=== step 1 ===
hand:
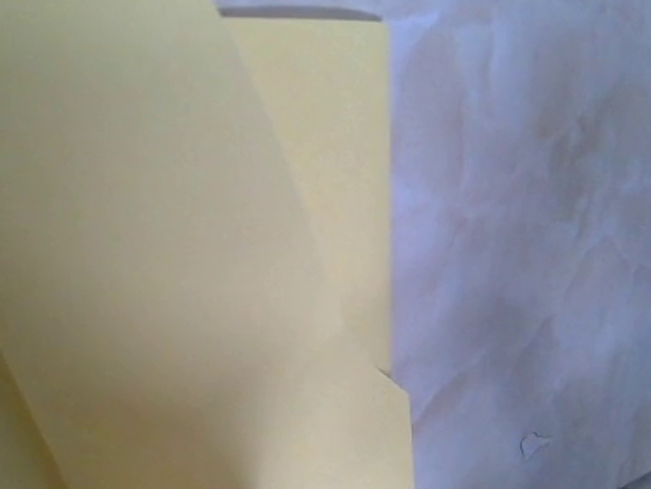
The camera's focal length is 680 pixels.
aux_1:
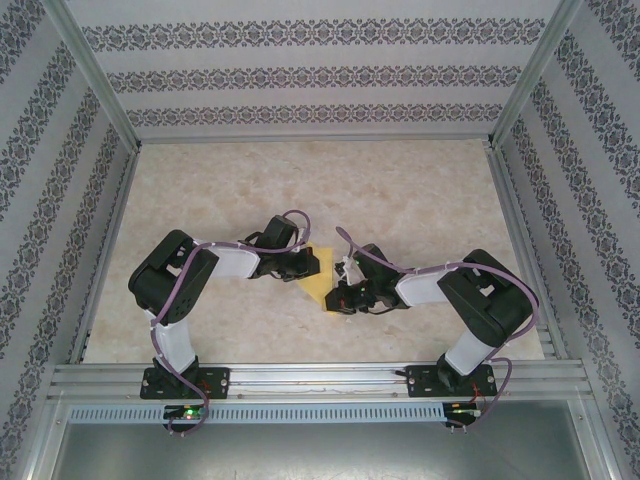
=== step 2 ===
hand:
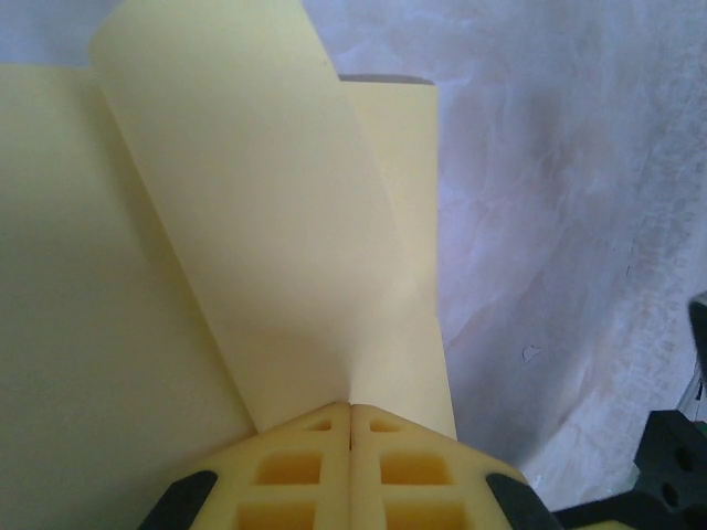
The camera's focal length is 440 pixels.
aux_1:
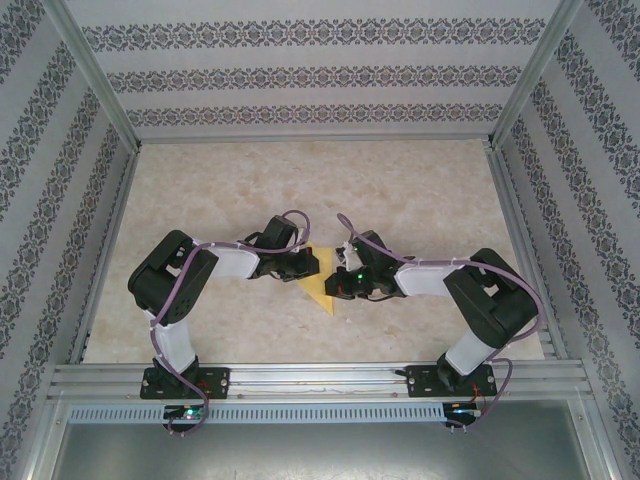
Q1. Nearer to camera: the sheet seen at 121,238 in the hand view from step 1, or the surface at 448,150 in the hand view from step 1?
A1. the sheet seen at 121,238 in the hand view from step 1

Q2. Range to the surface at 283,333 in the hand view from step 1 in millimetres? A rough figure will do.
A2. about 90 mm

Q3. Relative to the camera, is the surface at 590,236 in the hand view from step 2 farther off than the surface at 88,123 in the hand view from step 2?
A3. yes

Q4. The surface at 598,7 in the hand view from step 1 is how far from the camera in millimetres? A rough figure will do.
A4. about 156 mm

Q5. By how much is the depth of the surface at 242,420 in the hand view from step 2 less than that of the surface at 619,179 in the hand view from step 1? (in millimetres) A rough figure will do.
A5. 101 mm

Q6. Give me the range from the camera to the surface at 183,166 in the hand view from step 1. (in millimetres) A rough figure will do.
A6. about 75 mm

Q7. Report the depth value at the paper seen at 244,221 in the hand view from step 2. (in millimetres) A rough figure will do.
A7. about 70 mm

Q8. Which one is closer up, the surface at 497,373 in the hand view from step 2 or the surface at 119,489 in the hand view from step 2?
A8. the surface at 119,489 in the hand view from step 2

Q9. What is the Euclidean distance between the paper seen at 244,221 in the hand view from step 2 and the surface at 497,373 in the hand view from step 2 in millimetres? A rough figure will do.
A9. about 109 mm

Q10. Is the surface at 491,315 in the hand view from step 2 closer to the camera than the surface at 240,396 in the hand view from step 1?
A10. no

